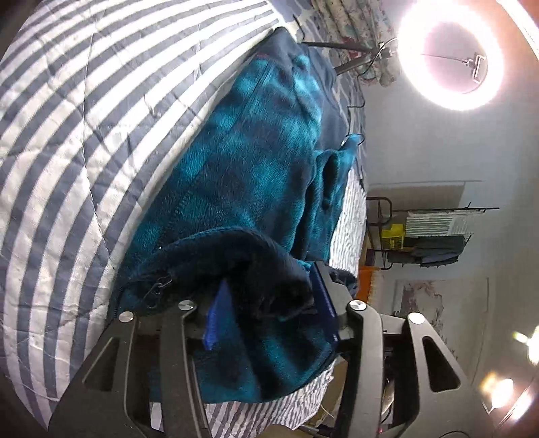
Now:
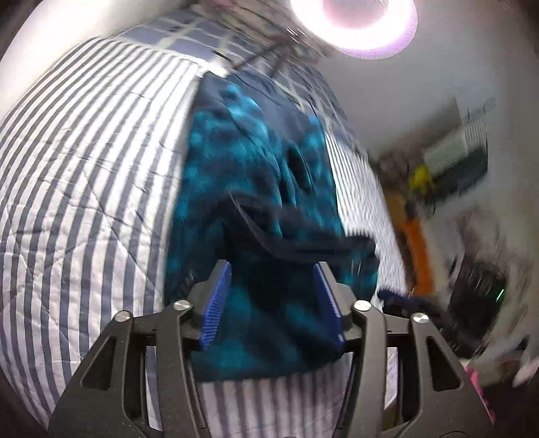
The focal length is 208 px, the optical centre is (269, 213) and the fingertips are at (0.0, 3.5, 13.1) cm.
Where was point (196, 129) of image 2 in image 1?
[249, 75]
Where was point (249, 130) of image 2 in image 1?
[308, 111]
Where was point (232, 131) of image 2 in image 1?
[291, 102]
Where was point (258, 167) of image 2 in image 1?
[304, 159]
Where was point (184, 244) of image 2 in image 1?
[174, 213]
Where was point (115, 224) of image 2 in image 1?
[91, 140]
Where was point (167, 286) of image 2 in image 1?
[128, 261]
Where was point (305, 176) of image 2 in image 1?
[331, 189]
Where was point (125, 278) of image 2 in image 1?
[72, 227]
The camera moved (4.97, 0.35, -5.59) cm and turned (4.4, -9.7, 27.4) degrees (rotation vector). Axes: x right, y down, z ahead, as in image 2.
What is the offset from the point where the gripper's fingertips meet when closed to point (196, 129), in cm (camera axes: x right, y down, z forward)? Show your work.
In image 1: (249, 75)
Lens distortion: significant, but it mostly cancels in the depth
With the camera's turn undone = (249, 75) rotated by (-4.4, 9.7, -27.4) degrees = (230, 114)
Disparity in x = 230 - 196 = 34 px
Pixels from centre = 230 - 269 = -39 px
Depth = (focal length * move right - pixels from centre * move ahead) / disparity = (208 * 4.97 - (-39) * (-5.59)) / 34 = (1033.76 - 218.01) / 34 = 815.75 / 34 = 24.0 cm
Right of the camera ~ -9.5 cm
Down from the camera ~ -10.8 cm
Offset = (right, down, depth) - fingertips = (-9.5, -10.8, 24.0) - (0.0, 3.5, 13.1) = (-9.5, -14.3, 10.9) cm
Between the fingers? no
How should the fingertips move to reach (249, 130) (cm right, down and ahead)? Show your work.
In image 1: (308, 111)
Lens distortion: significant, but it mostly cancels in the depth
With the camera's turn undone = (308, 111) rotated by (-4.4, 9.7, -27.4) degrees = (294, 113)
Disparity in x = 294 - 249 = 45 px
Pixels from centre = 294 - 269 = 25 px
Depth = (focal length * move right - pixels from centre * move ahead) / disparity = (208 * 4.97 - 25 * (-5.59)) / 45 = (1033.76 - (-139.75)) / 45 = 1173.51 / 45 = 26.1 cm
Right of the camera ~ -2.8 cm
Down from the camera ~ -11.1 cm
Offset = (right, down, depth) - fingertips = (-2.8, -11.1, 26.1) - (0.0, 3.5, 13.1) = (-2.8, -14.6, 13.0) cm
Between the fingers? no
